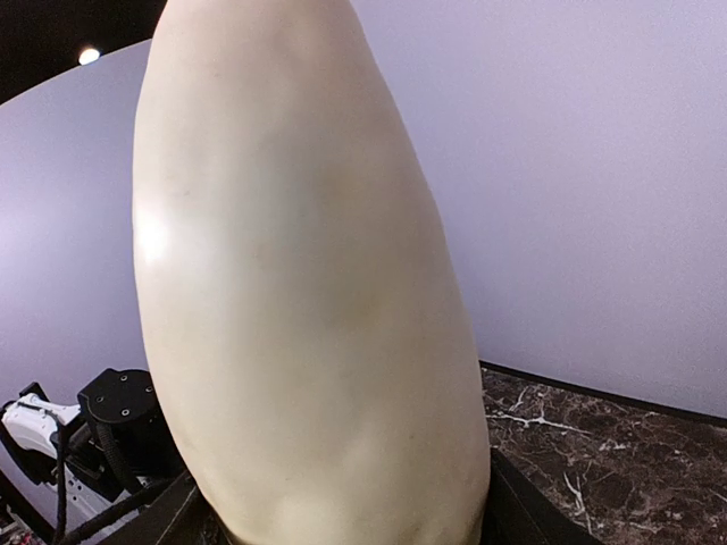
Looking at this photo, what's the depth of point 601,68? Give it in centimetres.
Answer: 37.3 centimetres
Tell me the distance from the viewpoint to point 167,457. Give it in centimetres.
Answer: 23.2 centimetres
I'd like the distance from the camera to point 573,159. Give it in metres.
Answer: 0.474 metres
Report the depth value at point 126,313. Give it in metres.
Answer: 0.662 metres
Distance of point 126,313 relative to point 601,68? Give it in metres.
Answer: 0.869 metres
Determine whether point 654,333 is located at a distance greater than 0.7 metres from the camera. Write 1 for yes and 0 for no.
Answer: 0
